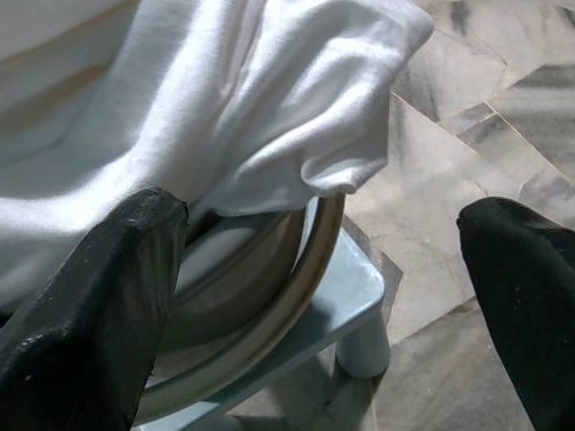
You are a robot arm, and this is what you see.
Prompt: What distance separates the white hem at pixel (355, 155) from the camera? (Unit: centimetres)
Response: 16

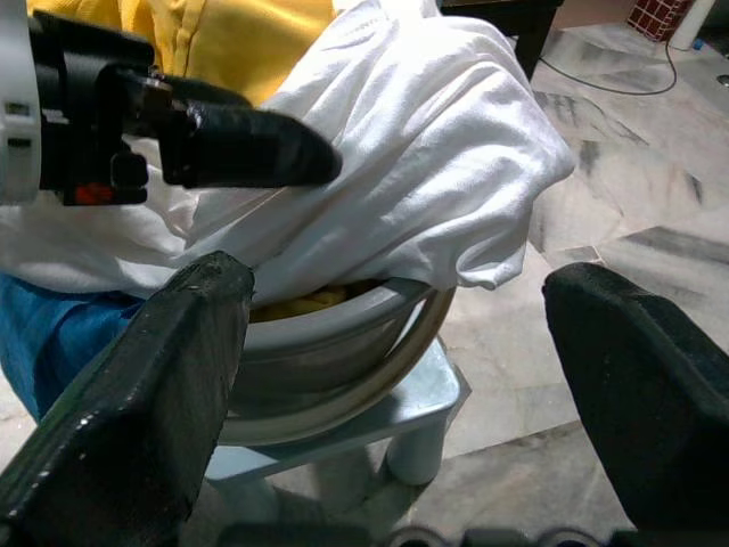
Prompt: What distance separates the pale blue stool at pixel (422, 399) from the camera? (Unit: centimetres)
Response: 49

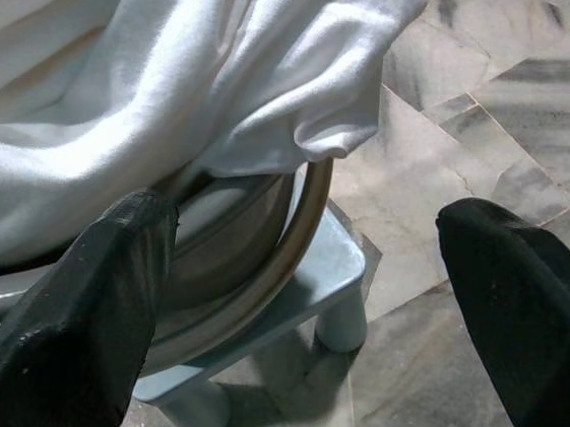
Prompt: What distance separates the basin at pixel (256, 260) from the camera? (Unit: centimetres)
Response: 29

